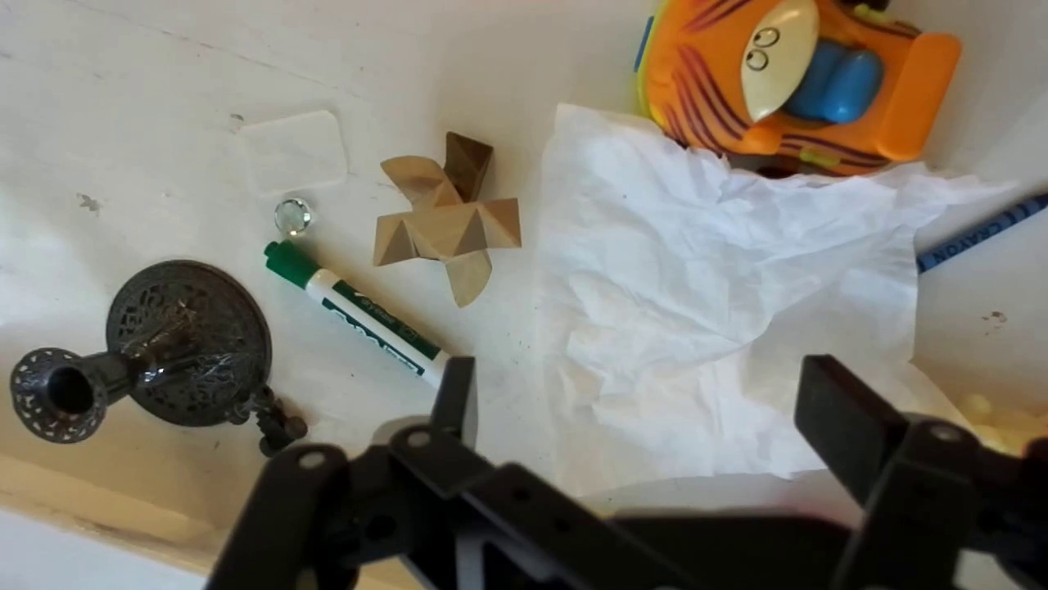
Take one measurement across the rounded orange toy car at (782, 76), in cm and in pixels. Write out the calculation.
Physical size ≈ 11.7 cm
Opposite edges: (642, 51), (939, 105)
Apparent size = sqrt((939 - 642)^2 + (105 - 51)^2) = 302 px
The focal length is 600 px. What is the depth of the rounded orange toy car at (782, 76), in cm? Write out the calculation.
Depth = focal length * physical size / apparent size = 600 * 11.7 / 302 = 23.2 cm
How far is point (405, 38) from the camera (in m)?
0.29
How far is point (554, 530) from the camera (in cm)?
8.4
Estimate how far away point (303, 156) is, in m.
0.31
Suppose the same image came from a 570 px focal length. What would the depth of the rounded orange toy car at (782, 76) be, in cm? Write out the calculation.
Depth = focal length * physical size / apparent size = 570 * 11.7 / 302 = 22.1 cm
